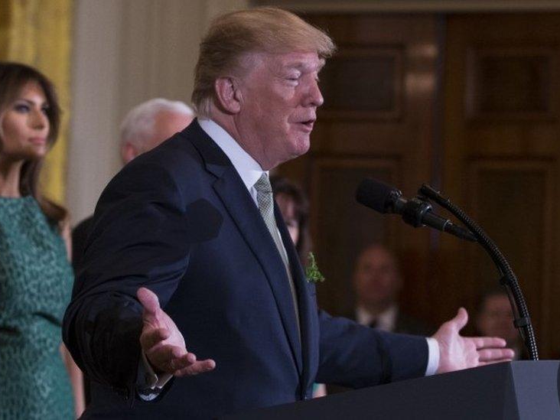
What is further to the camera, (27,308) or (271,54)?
(27,308)

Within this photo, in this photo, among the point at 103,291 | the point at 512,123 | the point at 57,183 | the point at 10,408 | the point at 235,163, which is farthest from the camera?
the point at 512,123

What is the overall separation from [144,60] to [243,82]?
7065mm

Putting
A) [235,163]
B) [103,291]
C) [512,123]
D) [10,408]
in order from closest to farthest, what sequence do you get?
[103,291]
[235,163]
[10,408]
[512,123]

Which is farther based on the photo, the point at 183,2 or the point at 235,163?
the point at 183,2

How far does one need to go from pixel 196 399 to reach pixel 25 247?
8.25 feet

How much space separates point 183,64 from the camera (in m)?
11.3

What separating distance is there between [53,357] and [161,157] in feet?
7.70

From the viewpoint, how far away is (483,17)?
11925mm

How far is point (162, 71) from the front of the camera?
37.0 feet

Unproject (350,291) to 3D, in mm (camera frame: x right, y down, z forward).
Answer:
(386, 446, 12070)

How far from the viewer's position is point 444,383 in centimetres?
332

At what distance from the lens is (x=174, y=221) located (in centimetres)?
371

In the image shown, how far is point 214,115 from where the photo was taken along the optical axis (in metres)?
4.26

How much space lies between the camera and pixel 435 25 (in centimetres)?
1202

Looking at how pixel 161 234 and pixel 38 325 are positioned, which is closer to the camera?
pixel 161 234

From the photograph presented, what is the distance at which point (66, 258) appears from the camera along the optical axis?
21.1ft

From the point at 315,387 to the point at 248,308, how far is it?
133 inches

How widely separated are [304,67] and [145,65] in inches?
279

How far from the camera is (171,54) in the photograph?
11.3 metres

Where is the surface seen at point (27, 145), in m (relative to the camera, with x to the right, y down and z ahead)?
(-0.71, -0.18, 6.24)

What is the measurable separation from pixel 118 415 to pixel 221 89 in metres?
0.77

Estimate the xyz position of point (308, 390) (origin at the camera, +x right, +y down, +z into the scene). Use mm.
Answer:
(52, 329, 4036)
